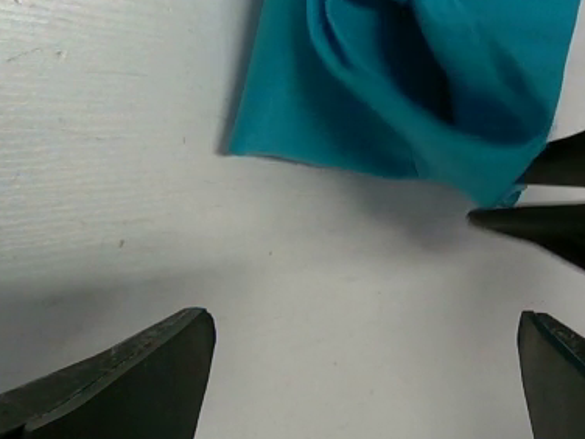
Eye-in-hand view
Operator: how far away is the plain teal cloth t-shirt at (422, 2) from the camera in this shot
Round it.
Robot: Its depth is about 9 inches.
Operator: Is the robot's tool lined up with the plain teal cloth t-shirt at (422, 2), allowing 1.3 inches of error? Write 1 for yes and 0 for no.
Robot: 1
